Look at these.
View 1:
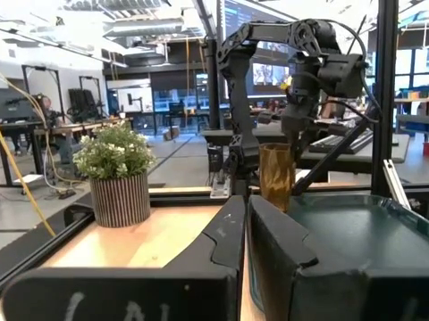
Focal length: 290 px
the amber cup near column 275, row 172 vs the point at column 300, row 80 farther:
The amber cup near column 275, row 172
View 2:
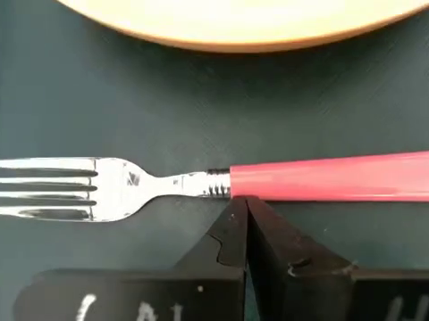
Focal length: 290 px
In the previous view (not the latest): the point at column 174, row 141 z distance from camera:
573.9 cm
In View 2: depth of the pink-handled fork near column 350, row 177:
10.1 cm
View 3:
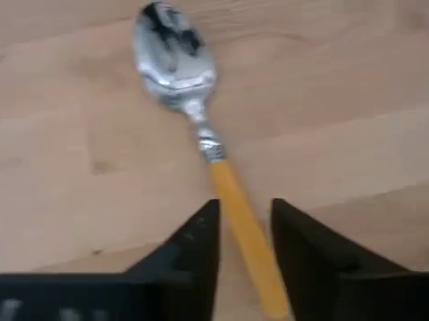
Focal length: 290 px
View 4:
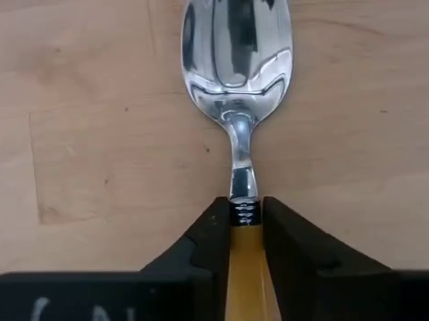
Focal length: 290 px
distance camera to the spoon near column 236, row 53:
10.0 cm
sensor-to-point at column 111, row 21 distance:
11.3 cm
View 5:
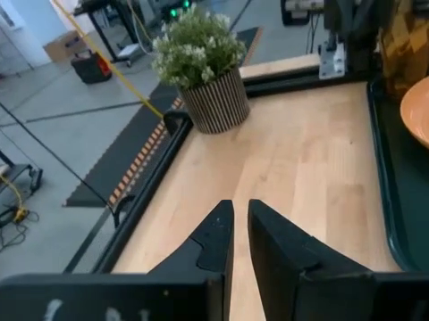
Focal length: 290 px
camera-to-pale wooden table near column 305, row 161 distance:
46.7 cm
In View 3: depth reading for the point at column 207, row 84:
16.3 cm
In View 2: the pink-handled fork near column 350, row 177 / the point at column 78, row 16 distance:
13.7 cm
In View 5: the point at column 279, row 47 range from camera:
295.9 cm
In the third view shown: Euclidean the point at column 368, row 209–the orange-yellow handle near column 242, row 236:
7.5 cm
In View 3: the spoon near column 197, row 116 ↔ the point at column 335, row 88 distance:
8.3 cm
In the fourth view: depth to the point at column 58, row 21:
11.4 cm
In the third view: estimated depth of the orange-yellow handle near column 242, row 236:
15.8 cm
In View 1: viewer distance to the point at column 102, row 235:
62.1 cm
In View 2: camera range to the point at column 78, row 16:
13.5 cm
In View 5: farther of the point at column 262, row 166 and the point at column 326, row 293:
The point at column 262, row 166
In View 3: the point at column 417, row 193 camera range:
16.5 cm
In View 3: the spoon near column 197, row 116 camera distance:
16.5 cm
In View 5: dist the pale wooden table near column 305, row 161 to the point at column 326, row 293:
43.8 cm
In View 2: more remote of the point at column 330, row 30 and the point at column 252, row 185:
The point at column 252, row 185
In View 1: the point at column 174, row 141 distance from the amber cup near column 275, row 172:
518.4 cm
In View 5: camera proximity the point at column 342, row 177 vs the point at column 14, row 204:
The point at column 342, row 177
